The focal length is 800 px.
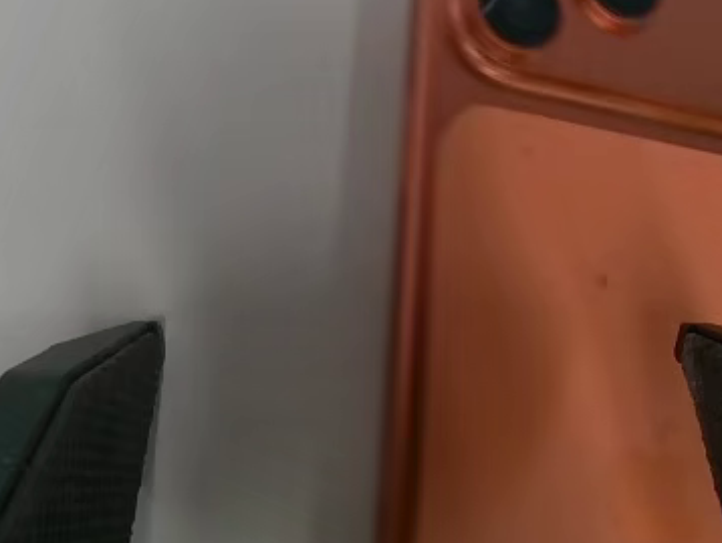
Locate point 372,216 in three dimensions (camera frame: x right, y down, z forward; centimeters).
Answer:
(0.2, -0.8, 11.8)

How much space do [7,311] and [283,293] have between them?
36mm

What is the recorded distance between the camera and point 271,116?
4.56 inches

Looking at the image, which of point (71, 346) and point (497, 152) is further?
point (497, 152)

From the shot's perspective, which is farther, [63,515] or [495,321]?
[495,321]

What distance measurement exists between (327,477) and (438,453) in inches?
0.64

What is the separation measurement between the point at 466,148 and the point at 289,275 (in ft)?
0.10

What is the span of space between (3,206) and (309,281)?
0.04 metres

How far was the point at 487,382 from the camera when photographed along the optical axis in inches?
4.13

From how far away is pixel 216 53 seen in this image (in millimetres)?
116

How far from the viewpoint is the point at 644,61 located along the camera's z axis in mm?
127

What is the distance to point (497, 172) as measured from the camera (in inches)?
4.51

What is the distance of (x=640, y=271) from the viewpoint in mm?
117

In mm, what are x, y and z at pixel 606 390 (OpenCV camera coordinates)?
(33, 16, 109)

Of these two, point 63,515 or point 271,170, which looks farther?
point 271,170

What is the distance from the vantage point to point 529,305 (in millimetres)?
110

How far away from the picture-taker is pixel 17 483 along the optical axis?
0.06 meters

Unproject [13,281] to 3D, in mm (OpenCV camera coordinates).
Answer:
(-45, 1, 101)

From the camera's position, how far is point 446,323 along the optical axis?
10.6cm

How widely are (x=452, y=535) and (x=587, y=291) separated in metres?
0.04

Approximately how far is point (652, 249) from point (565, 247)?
0.048 feet
